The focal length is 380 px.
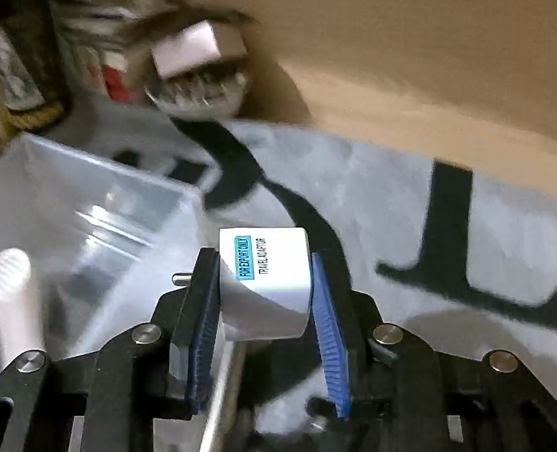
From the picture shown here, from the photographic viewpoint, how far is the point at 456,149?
1.285ft

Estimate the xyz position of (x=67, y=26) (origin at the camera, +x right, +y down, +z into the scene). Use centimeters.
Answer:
(-20.9, -19.0, 30.1)

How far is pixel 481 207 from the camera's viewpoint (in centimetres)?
31.5

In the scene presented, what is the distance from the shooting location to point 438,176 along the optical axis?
342 mm

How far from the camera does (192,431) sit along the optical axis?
198mm

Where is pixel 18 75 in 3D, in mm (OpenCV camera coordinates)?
(-241, -131, 277)

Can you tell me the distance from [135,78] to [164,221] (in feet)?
0.63

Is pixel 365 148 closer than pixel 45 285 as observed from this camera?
No

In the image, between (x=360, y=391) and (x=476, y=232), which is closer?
(x=360, y=391)

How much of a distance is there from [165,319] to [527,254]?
0.30 metres

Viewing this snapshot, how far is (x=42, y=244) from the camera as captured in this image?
0.905 ft

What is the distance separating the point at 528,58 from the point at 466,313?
25.0cm

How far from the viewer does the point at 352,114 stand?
0.41m

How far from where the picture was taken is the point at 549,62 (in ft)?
0.93

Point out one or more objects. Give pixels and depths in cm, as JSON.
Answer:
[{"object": "grey mat", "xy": [490, 228], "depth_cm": 30.1}, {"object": "white travel adaptor", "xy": [266, 282], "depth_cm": 11.6}]

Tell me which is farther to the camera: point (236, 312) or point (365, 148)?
point (365, 148)

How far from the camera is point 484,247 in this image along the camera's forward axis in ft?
0.95

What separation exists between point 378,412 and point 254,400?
158 mm
